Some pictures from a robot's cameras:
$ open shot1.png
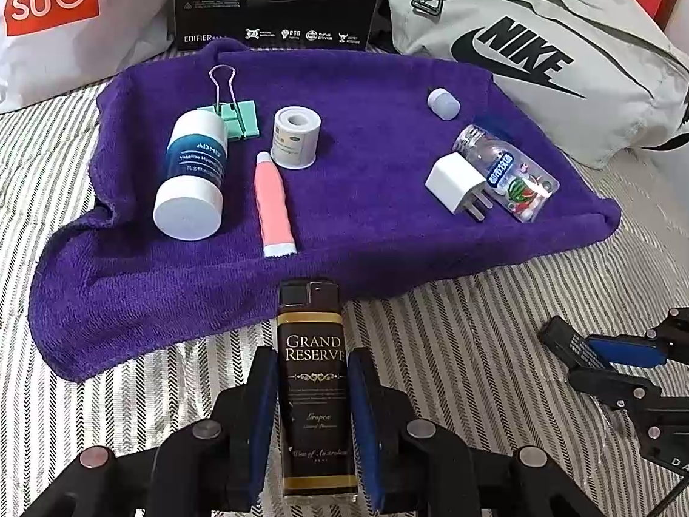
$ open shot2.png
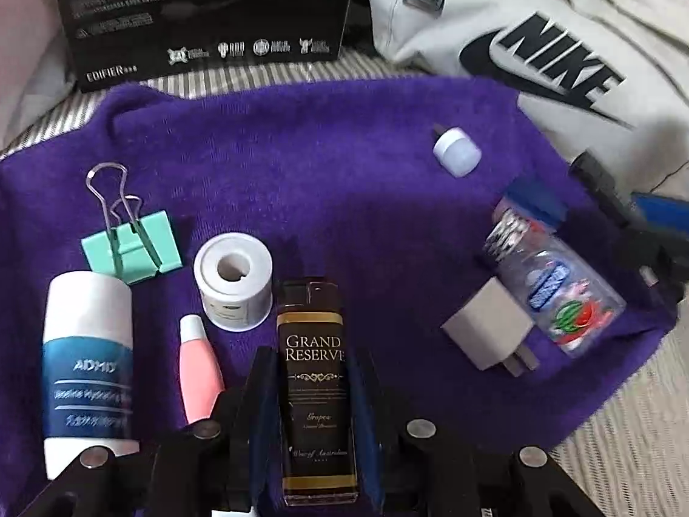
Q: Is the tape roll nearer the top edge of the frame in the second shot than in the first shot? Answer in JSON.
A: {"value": "no"}
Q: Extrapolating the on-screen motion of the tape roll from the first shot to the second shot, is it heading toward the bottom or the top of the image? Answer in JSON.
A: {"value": "the bottom"}
